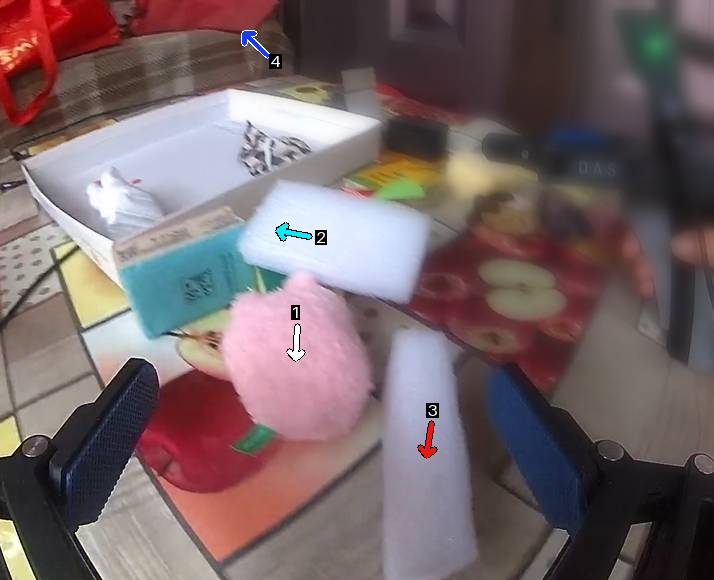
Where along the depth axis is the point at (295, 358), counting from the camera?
15.7 cm
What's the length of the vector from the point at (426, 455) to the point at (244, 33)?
83.3 cm
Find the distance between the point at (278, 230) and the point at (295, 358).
6.7 cm
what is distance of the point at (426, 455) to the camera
11.5 cm
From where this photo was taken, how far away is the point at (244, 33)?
66.5 cm
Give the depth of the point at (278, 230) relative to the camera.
19.0 cm
